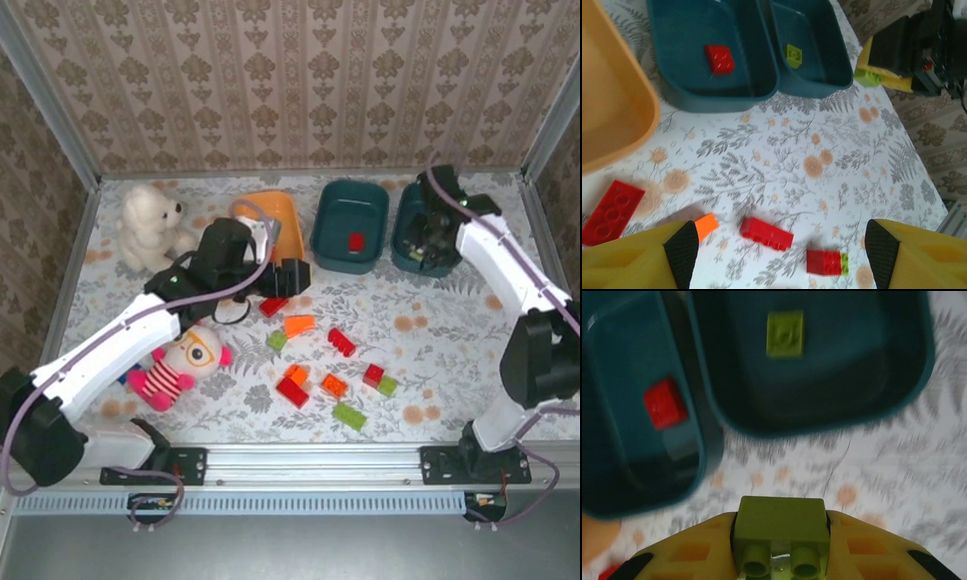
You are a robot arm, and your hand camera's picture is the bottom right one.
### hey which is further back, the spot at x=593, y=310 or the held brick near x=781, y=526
spot at x=593, y=310

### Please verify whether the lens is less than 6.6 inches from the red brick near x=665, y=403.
No.

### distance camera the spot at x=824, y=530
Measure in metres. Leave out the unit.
0.073

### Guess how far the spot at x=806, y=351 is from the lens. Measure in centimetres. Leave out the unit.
22.6

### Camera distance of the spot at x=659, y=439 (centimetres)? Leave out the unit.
27.2

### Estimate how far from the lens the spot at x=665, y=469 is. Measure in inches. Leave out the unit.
10.8

